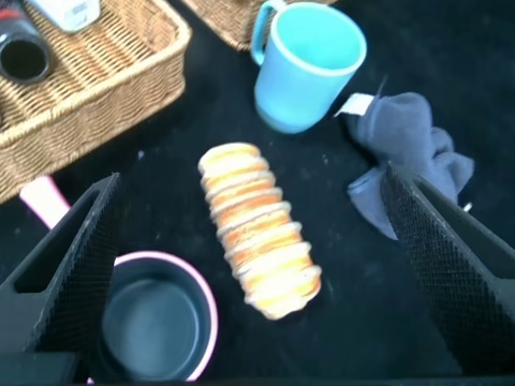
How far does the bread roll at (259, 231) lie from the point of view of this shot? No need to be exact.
I'd say 26 centimeters.
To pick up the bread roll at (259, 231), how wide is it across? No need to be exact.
Somewhere near 6 centimeters.
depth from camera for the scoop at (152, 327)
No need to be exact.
It's 25 centimeters away.
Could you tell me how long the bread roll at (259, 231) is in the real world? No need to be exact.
Somewhere around 14 centimeters.
